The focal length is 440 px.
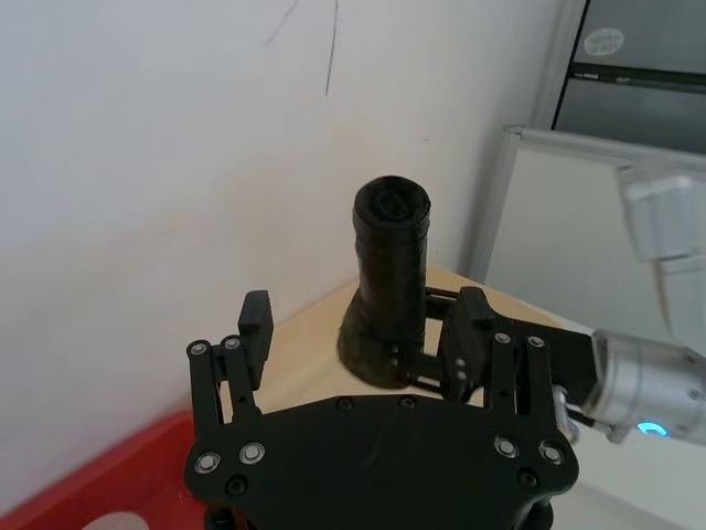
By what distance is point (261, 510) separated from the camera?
0.09 meters

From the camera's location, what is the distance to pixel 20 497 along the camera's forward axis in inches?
11.33

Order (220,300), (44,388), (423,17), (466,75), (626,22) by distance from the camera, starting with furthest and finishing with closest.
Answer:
1. (626,22)
2. (466,75)
3. (423,17)
4. (220,300)
5. (44,388)

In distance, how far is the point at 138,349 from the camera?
0.33 m

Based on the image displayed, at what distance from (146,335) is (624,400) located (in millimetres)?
326

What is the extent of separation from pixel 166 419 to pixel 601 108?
0.84m

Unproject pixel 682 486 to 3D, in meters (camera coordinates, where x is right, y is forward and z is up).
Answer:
(0.352, 0.459, -0.234)

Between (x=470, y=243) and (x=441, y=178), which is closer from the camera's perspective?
(x=441, y=178)

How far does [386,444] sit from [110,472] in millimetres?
305

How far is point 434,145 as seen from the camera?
0.56 meters

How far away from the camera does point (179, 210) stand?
30.8cm

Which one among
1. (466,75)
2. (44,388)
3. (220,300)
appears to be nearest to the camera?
(44,388)

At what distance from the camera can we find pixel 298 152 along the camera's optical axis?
37.8cm

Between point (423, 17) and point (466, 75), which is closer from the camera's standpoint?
point (423, 17)

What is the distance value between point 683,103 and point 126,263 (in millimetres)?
865

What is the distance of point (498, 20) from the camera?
1.875 ft

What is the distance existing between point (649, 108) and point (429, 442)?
86.2 centimetres

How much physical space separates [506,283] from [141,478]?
0.64m

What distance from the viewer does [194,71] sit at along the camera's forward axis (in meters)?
0.28

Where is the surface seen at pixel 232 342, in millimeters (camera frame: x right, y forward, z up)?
(-42, 151, -26)

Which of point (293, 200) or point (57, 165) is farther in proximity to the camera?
point (293, 200)

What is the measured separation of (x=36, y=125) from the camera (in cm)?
22.2

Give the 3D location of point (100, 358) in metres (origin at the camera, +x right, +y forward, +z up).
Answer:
(-0.177, 0.304, -0.065)
